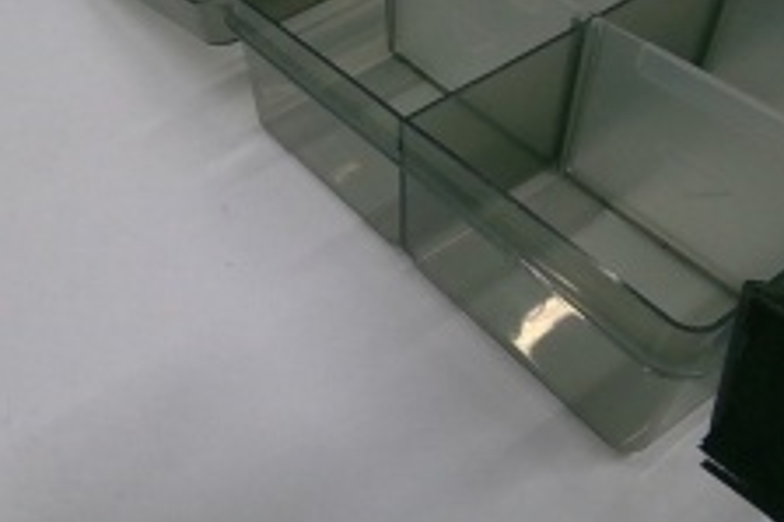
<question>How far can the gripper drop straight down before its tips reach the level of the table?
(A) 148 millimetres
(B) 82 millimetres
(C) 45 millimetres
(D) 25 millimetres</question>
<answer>C</answer>
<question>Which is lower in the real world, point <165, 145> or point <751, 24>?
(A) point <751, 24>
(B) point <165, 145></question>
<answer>B</answer>
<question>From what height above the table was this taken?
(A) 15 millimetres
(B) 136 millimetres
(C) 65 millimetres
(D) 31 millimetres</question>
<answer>B</answer>
